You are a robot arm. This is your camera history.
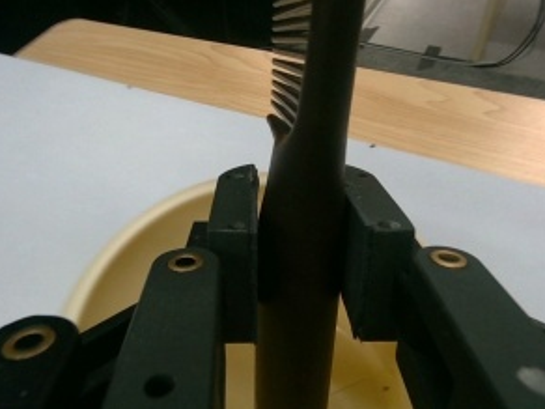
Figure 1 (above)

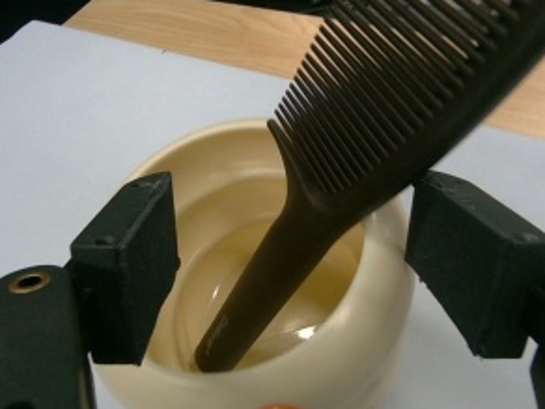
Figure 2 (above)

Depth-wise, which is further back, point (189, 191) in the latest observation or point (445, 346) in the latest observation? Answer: I'd go with point (445, 346) in the latest observation.
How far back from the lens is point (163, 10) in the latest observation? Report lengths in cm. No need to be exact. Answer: Around 43 cm.
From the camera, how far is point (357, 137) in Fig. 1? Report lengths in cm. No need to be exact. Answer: It's 29 cm away.
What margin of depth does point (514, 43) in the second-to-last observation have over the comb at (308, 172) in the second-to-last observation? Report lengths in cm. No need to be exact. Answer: Point (514, 43) in the second-to-last observation sits 130 cm further back.
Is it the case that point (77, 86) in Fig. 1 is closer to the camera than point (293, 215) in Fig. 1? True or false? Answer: False
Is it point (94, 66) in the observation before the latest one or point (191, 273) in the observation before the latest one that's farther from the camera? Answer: It's point (94, 66) in the observation before the latest one.
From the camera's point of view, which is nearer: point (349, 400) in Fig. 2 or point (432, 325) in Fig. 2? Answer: point (349, 400) in Fig. 2
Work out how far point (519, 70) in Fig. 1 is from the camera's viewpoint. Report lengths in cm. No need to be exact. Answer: I'd estimate 132 cm.
